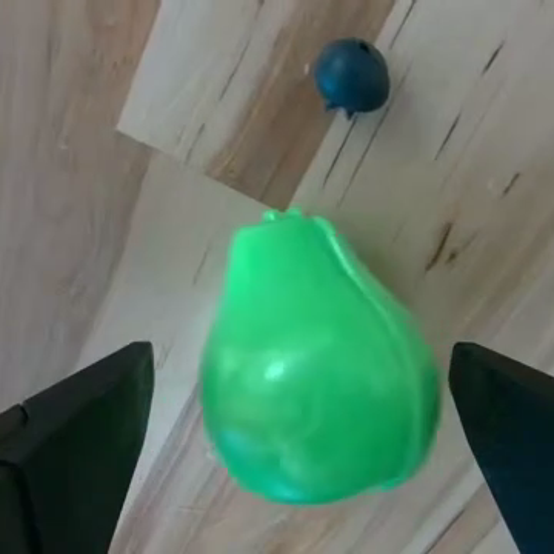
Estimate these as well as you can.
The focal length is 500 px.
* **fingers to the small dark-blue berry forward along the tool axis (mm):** 8
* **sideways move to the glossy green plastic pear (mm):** 2 to the left
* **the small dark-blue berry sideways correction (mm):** 6 to the right
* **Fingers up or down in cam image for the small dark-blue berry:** up
